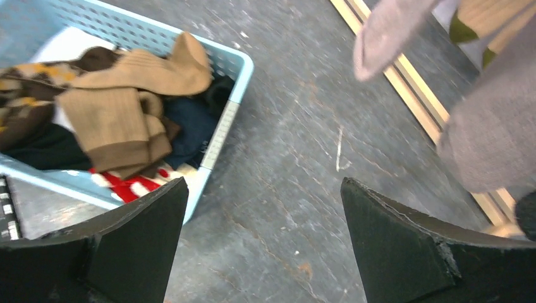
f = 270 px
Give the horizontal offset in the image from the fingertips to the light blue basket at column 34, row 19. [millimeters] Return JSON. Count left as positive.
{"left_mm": 288}
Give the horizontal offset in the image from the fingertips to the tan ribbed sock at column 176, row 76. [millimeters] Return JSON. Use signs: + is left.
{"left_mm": 107}
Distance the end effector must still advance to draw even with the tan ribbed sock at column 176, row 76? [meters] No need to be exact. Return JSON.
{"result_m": 0.20}
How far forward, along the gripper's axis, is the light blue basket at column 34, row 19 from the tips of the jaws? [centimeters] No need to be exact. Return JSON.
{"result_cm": 26}
